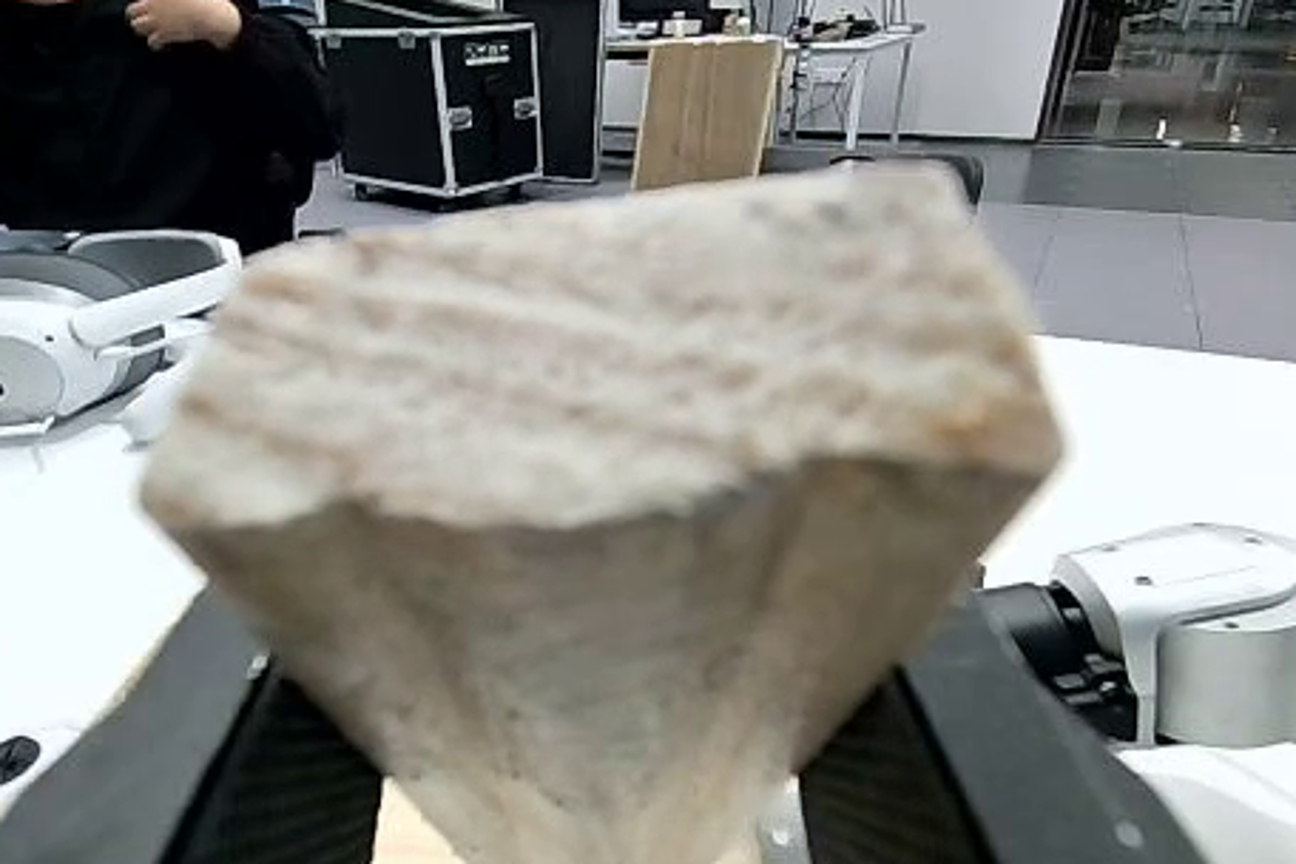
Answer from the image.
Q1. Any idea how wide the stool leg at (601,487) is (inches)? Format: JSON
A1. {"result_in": 2.2}

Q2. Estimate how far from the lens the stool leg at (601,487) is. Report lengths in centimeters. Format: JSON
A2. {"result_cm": 4.5}

